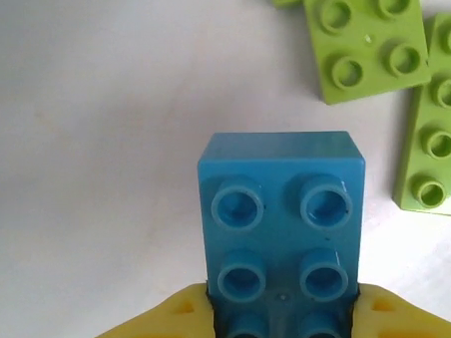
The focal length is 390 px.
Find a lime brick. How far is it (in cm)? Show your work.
Pixel: (365, 23)
Edge pixels: (313, 48), (423, 26)
Size in the image = √((423 − 313)² + (48 − 26)²) = 112 px
Actual size ≈ 3.2 cm
Distance from the camera = focal length × actual size / size in the image = 390 × 3.2 / 112 = 11.1 cm
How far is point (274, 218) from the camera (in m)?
0.079
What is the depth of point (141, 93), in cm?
13.5
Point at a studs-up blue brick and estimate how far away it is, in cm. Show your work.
Pixel: (281, 192)
Edge pixels: (208, 268), (357, 268)
Size in the image = 357 − 208 = 149 px
Actual size ≈ 3.1 cm
Distance from the camera = focal length × actual size / size in the image = 390 × 3.1 / 149 = 8.1 cm
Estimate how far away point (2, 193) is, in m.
0.144
